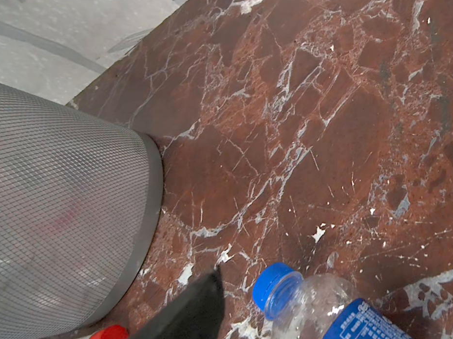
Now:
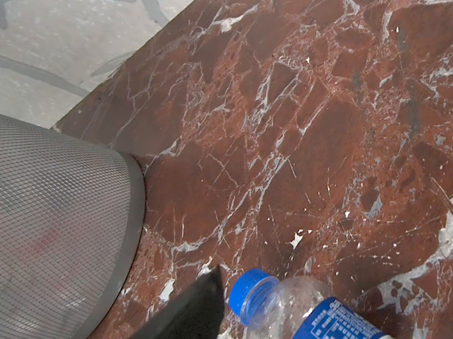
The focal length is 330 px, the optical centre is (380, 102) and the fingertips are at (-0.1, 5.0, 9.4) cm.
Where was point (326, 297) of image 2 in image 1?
[352, 297]
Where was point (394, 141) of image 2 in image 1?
[424, 138]
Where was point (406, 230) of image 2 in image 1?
[435, 232]
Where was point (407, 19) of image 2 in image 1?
[440, 10]
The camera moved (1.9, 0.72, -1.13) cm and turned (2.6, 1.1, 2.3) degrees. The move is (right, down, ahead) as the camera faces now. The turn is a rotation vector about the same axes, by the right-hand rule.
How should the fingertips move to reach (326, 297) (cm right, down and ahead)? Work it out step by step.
Same point in image 1: (352, 297)
Lens distortion: small
With the camera's turn undone = (352, 297) rotated by (-2.6, -1.1, -2.3) degrees = (353, 319)
Shift in x = 353 - 326 = 27 px
Pixels from centre = 353 - 380 = -27 px
Depth = (focal length * move right - pixels from centre * move ahead) / shift = (330 * 1.9 - (-27) * (-1.13)) / 27 = (627 - 30.51) / 27 = 596.49 / 27 = 22.1 cm
Right of the camera ~ -3.6 cm
Down from the camera ~ 12.3 cm
Offset = (right, down, depth) - fingertips = (-3.6, 12.3, 22.1) - (-0.1, 5.0, 9.4) = (-3.5, 7.3, 12.7) cm
Between the fingers? no
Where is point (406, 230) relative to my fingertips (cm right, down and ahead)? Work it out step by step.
Same point in image 1: (435, 232)
Lens distortion: small
With the camera's turn undone = (435, 232) rotated by (-2.6, -1.1, -2.3) degrees = (435, 247)
Shift in x = 435 - 406 = 29 px
Pixels from centre = 435 - 380 = 55 px
Depth = (focal length * move right - pixels from centre * move ahead) / shift = (330 * 1.9 - 55 * (-1.13)) / 29 = (627 - (-62.15)) / 29 = 689.15 / 29 = 23.8 cm
Right of the camera ~ 1.9 cm
Down from the camera ~ 8.7 cm
Offset = (right, down, depth) - fingertips = (1.9, 8.7, 23.8) - (-0.1, 5.0, 9.4) = (2.0, 3.7, 14.4) cm
Between the fingers? no
